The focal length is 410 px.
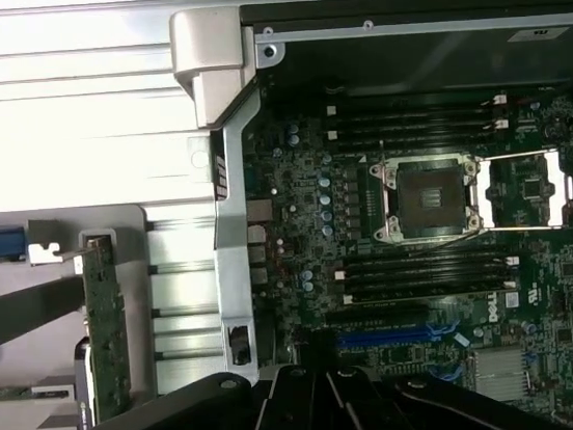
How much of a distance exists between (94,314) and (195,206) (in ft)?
0.407

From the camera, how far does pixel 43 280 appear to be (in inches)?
14.46

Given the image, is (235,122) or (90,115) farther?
(90,115)

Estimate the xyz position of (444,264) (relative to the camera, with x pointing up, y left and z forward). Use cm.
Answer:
(-4.3, -13.9, 35.4)

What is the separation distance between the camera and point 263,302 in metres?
0.352

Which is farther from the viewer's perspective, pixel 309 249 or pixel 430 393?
pixel 309 249

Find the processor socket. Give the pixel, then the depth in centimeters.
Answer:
(423, 199), 35.4 centimeters

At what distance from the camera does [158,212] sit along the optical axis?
37.1 cm

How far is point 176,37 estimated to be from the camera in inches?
8.09

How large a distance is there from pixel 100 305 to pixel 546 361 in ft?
1.255

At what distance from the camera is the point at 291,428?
0.079 m

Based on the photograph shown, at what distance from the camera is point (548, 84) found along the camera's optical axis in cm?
35.4

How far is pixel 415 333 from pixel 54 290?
305 mm

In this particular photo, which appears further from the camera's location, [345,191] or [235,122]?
[345,191]

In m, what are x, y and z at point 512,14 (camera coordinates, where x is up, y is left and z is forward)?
(0.101, -0.114, 0.204)

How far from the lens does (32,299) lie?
0.981 feet

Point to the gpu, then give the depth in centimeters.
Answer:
(107,330), 31.3 centimeters

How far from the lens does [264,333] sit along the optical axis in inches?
11.61

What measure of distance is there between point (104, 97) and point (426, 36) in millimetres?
285
